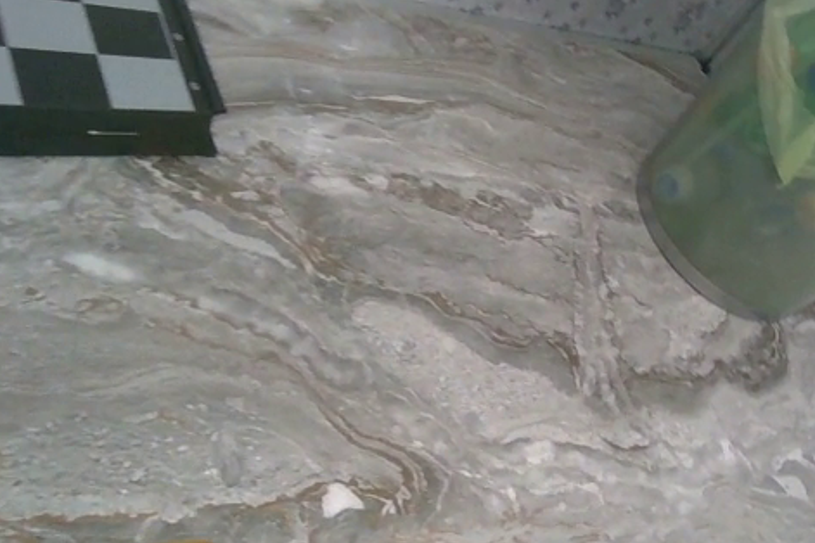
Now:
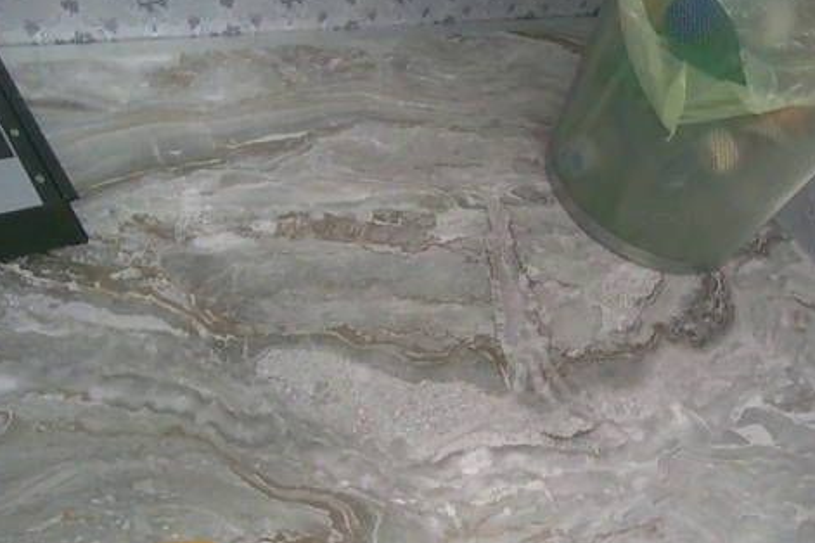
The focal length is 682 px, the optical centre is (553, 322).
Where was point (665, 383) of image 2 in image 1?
[718, 417]
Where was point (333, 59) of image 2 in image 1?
[459, 38]
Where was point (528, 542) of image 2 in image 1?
[577, 540]
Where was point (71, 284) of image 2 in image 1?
[195, 193]
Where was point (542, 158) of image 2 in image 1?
[634, 178]
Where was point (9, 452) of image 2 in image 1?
[118, 340]
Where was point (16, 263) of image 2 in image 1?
[148, 161]
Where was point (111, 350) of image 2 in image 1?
[223, 264]
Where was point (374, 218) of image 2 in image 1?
[477, 198]
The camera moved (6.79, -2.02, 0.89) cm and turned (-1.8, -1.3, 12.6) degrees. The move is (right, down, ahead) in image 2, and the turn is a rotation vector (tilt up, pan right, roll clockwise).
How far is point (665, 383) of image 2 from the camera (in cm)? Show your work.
Match in image 1: (718, 417)
Lens distortion: small
Without the rotation = (718, 417) rotated by (1.8, 1.3, -12.6) degrees = (748, 356)
Parallax in x = 748 − 665 = 83 px
Pixels from centre = 748 − 553 = 195 px
Depth = (focal length × move right − pixels from centre × move ahead) / parallax = (682 × 6.79 − 195 × 0.89) / 83 = (4630.78 − 173.55) / 83 = 4457.23 / 83 = 53.7 cm
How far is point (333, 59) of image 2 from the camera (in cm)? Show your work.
Match in image 1: (459, 38)
Lens distortion: small
Without the rotation = (459, 38) rotated by (1.8, 1.3, -12.6) degrees = (411, 40)
Parallax in x = 411 − 333 = 78 px
Pixels from centre = 411 − 553 = -142 px
Depth = (focal length × move right − pixels from centre × move ahead) / parallax = (682 × 6.79 − (-142) × 0.89) / 78 = (4630.78 − (-126.38)) / 78 = 4757.16 / 78 = 61.0 cm
